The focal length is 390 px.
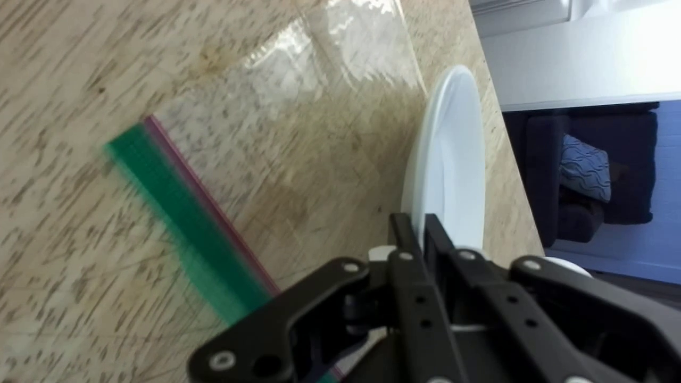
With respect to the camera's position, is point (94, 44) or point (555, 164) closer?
point (94, 44)

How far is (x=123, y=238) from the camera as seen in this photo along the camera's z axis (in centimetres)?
12.3

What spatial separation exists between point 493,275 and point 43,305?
0.127 meters

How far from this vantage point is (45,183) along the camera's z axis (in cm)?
10.7

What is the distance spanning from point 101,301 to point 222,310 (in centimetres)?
4.4

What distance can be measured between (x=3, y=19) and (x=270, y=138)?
3.43 inches

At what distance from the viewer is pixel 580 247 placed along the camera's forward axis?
2862 mm

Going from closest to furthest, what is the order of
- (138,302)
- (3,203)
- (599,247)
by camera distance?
(3,203), (138,302), (599,247)

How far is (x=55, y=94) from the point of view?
107 millimetres

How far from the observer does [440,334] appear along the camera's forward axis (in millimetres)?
84

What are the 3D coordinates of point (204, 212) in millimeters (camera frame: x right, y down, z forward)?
(-51, 7, 143)

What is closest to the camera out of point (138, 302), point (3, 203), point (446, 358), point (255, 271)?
point (446, 358)

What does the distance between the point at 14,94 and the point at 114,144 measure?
0.085ft

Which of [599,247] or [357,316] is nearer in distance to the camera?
[357,316]

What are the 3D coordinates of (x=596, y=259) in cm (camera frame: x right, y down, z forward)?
(182.8, 47.7, 282.1)

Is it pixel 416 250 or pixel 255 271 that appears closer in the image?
pixel 416 250

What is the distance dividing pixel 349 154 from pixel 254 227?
6.6 cm

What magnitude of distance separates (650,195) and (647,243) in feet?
1.370

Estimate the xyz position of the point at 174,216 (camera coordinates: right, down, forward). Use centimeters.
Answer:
(-5.8, 0.8, 13.5)

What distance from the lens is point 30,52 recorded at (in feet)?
0.334

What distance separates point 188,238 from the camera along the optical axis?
0.139 m

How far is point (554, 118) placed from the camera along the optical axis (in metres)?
2.261

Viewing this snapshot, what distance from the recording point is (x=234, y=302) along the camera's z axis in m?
0.156
